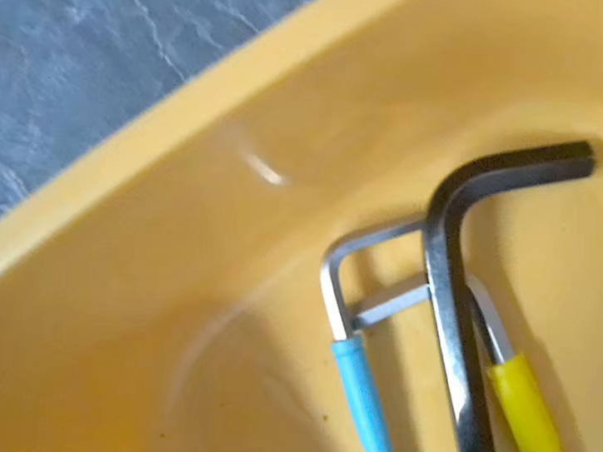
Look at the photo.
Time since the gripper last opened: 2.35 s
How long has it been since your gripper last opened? 2.35 s
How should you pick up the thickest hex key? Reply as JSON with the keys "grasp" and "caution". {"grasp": "close the gripper across the long straight shaft", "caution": "lift it slowly so it does not drag the other keys beneath it"}
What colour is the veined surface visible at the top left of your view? It is dark grey with lighter streaks.
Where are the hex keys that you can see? They are lying inside the open container.
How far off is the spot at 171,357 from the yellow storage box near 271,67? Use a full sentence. The yellow storage box near 271,67 and the spot at 171,357 sit about 81 millimetres from each other.
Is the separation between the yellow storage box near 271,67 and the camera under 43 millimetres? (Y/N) N
